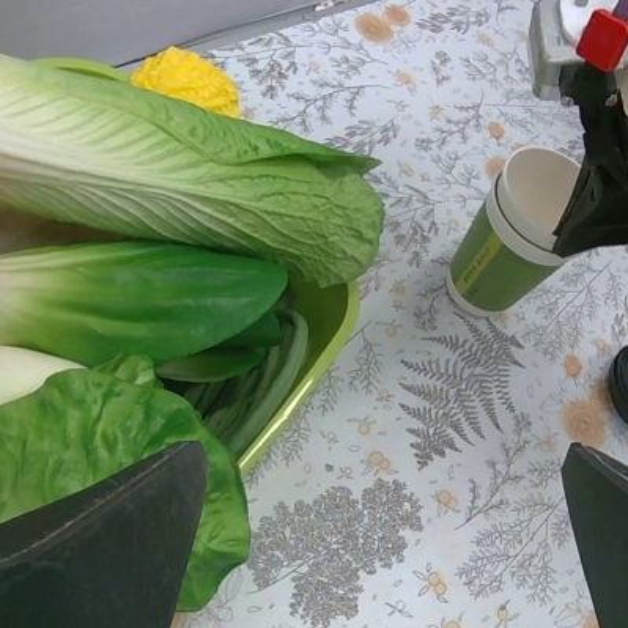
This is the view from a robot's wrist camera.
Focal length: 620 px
fingertips—the outer cup distance?
(a) 34 centimeters
(b) 19 centimeters
=> a
